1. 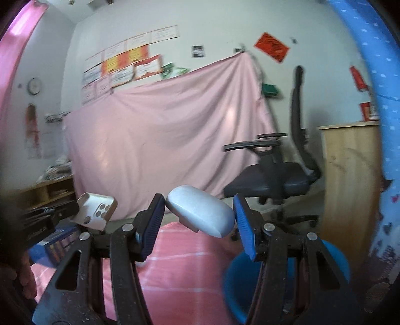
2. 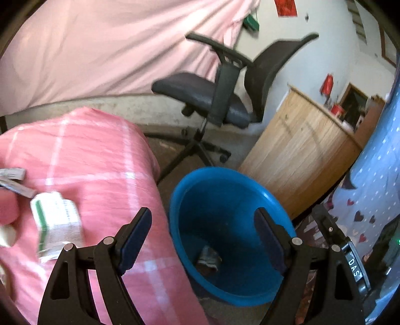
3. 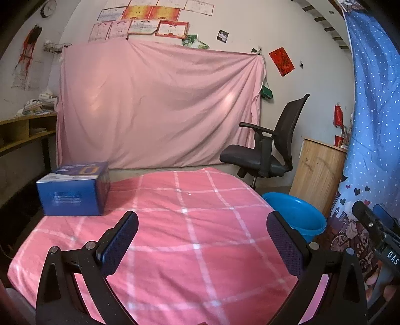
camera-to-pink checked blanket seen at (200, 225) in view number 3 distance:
27 centimetres
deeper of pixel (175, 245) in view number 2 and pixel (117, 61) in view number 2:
pixel (117, 61) in view number 2
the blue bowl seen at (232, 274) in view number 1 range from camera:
24 centimetres
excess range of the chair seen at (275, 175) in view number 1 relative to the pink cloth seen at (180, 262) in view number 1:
26 centimetres
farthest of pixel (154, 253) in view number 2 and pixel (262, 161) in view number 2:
pixel (262, 161) in view number 2
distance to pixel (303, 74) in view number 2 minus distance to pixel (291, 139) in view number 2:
73 centimetres
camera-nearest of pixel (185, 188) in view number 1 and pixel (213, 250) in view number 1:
pixel (185, 188) in view number 1
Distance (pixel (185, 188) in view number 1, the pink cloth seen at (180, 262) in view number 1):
23 centimetres
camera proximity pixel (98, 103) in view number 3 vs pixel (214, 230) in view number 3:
pixel (214, 230) in view number 3
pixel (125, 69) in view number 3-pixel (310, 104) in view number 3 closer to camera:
pixel (125, 69) in view number 3
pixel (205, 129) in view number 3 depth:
127 centimetres
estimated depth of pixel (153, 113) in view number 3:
112 centimetres
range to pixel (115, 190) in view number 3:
35 centimetres
